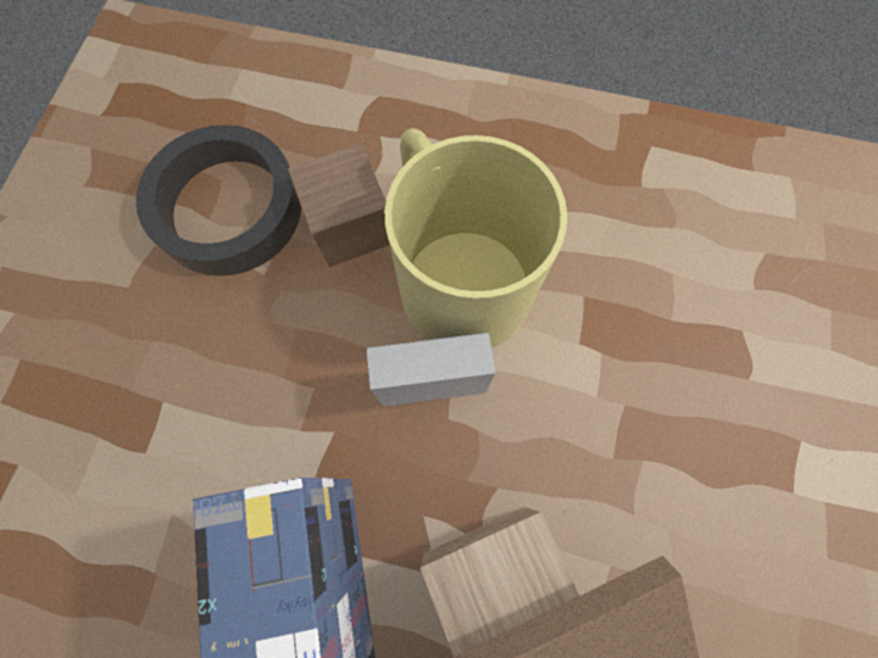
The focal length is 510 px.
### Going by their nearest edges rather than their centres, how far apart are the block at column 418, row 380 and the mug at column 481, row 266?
0.005 meters

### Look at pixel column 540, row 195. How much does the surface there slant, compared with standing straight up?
0 degrees

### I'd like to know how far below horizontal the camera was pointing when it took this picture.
73 degrees

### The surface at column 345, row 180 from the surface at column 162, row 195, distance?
0.131 meters

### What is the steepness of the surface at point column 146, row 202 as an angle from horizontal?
0 degrees

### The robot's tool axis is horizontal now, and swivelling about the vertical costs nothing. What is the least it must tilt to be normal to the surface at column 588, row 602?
36 degrees

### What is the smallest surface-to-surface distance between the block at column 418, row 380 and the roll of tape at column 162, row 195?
0.108 meters

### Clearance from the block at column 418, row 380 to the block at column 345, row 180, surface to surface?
0.079 meters

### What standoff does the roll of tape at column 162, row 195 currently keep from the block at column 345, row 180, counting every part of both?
0.004 meters

